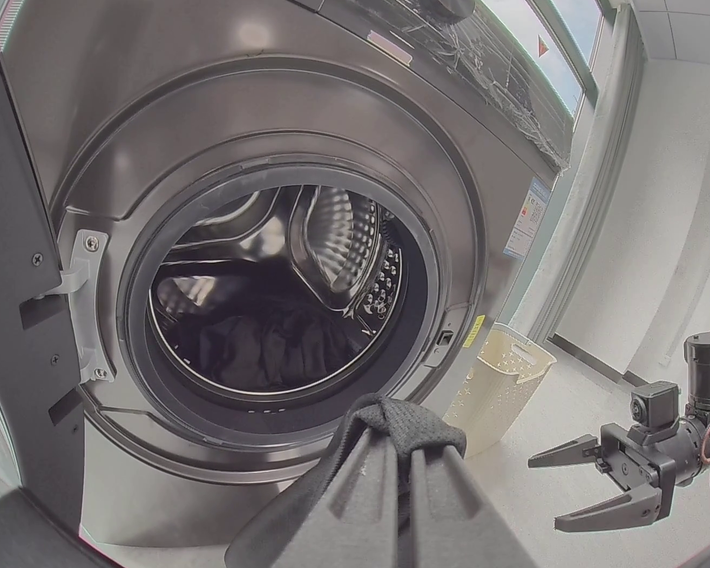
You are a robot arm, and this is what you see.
Operator: Which of the spot at pixel column 416, row 377 or the spot at pixel column 553, row 42 is the shorter distance from the camera? Use a full sentence.
Robot: Of the spot at pixel column 416, row 377 and the spot at pixel column 553, row 42, the shallower in depth is the spot at pixel column 416, row 377.
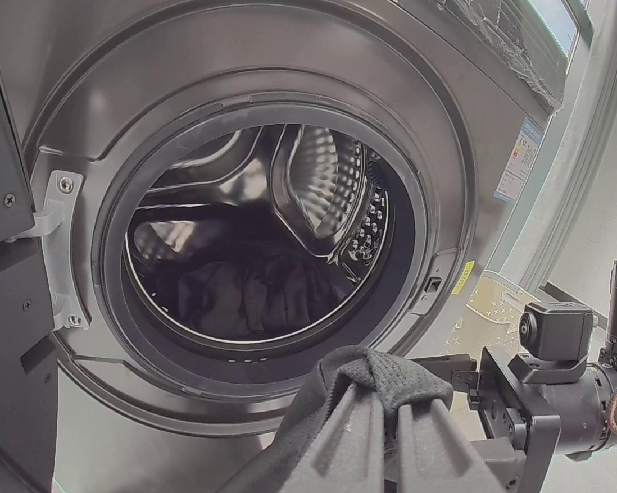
Operator: Which of the spot at pixel column 158, row 210 or the spot at pixel column 486, row 40 is the shorter distance from the camera? Use a full sentence.
Robot: Of the spot at pixel column 158, row 210 and the spot at pixel column 486, row 40, the shallower in depth is the spot at pixel column 486, row 40.
